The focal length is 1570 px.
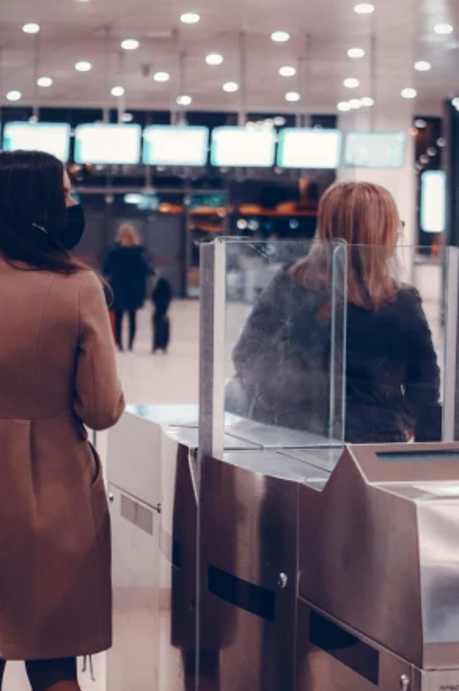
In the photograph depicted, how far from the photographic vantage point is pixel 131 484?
3.82m

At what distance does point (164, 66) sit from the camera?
57.9 ft

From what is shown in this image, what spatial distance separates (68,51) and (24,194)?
13.9m

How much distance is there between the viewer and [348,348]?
131 inches

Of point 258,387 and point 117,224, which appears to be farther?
point 117,224

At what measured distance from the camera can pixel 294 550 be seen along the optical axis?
270 cm

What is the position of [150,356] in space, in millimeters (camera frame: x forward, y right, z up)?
(18254, -923, -128)

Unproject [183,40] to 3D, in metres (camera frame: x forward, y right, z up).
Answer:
(15.82, -0.46, 3.02)

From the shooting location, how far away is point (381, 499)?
7.62 feet

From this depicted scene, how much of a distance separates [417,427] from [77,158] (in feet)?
46.0

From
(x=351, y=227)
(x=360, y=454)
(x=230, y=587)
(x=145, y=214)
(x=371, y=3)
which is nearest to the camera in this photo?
(x=360, y=454)

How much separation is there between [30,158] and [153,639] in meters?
1.17

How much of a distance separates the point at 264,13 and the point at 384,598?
12.2 m

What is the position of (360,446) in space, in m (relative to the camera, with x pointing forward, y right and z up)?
(2.47, 0.21, -0.16)

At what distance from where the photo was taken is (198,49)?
54.0 ft

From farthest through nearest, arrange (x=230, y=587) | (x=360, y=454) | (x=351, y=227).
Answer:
(x=351, y=227) → (x=230, y=587) → (x=360, y=454)

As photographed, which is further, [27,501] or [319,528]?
[27,501]

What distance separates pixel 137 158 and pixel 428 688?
1519 centimetres

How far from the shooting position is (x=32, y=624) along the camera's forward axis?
3.24 metres

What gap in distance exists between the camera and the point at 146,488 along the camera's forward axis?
364 cm

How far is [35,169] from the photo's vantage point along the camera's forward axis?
3.25 meters

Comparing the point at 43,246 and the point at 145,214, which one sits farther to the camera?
the point at 145,214

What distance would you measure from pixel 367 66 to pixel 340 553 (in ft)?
51.3
